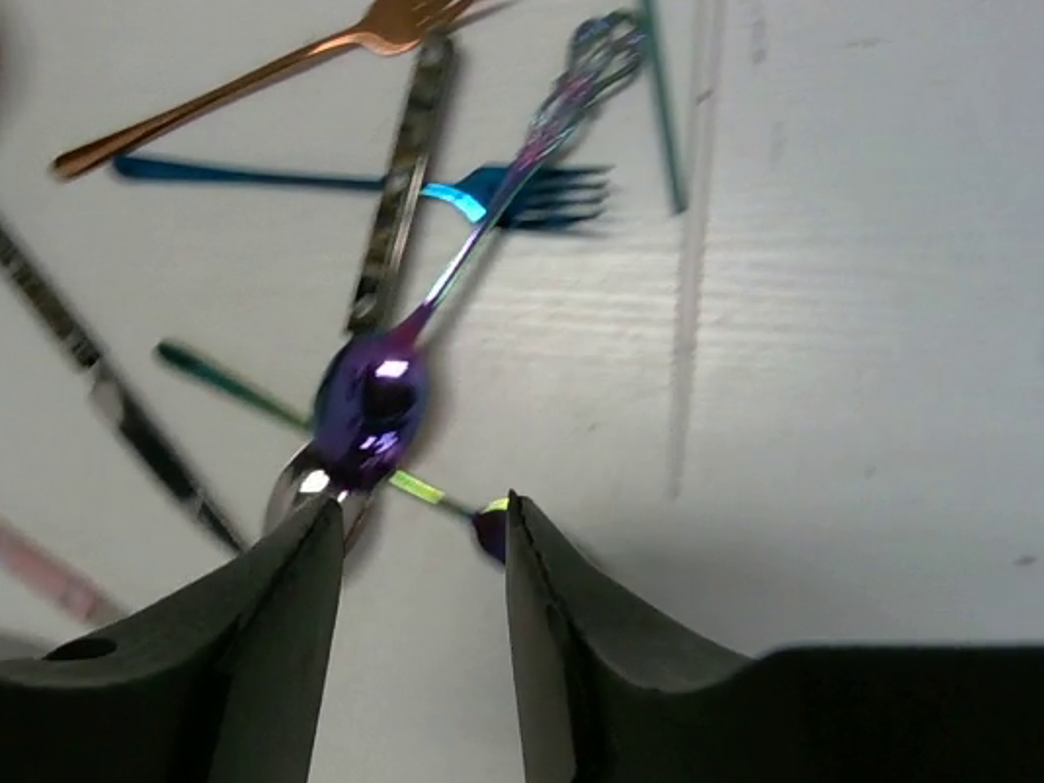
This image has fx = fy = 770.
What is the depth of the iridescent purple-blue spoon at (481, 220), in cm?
27.6
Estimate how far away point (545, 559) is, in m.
0.11
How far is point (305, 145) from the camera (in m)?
0.30
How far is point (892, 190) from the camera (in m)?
0.24
